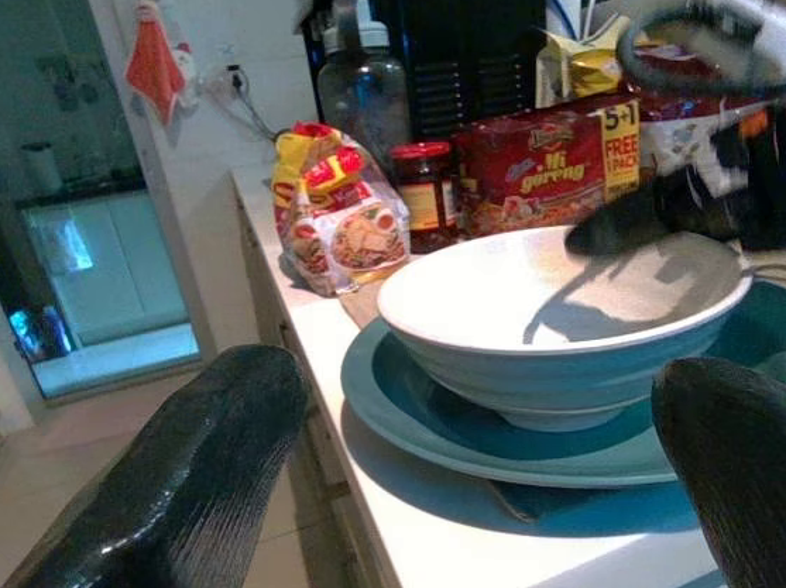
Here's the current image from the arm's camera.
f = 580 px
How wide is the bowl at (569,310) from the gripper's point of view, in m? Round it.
0.12 m

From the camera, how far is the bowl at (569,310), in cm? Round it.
32 cm

